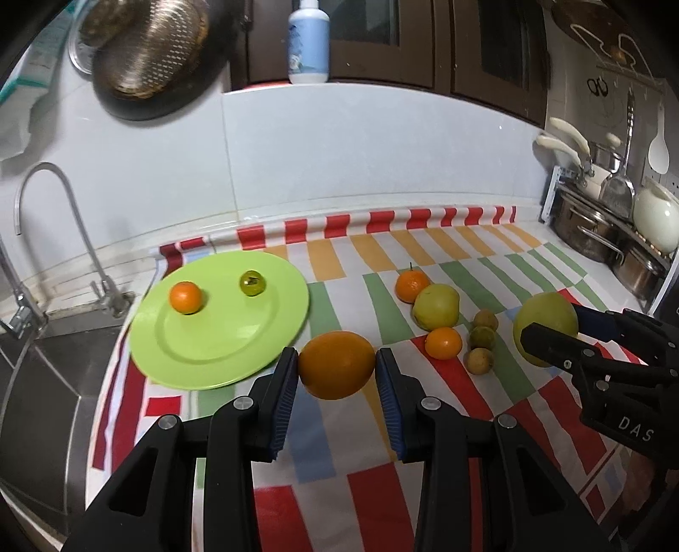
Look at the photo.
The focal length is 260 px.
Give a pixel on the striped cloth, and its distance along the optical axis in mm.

x=323, y=442, 171 millimetres

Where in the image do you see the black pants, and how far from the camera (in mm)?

No black pants visible.

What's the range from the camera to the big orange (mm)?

104 millimetres.

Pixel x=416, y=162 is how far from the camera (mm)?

390 millimetres.

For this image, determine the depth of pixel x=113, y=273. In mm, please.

338 millimetres.

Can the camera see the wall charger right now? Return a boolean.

False

